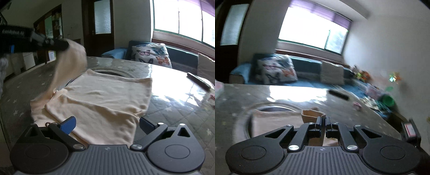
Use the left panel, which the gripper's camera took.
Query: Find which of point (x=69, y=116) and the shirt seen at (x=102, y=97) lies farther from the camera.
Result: The shirt seen at (x=102, y=97).
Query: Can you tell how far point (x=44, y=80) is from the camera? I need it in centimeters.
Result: 42 cm.
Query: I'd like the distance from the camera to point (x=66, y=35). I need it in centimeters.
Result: 241 cm.
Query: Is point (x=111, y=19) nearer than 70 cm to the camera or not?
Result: No.
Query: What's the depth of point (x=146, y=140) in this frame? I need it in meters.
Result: 0.06 m.
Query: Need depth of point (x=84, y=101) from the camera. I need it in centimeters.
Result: 28 cm.
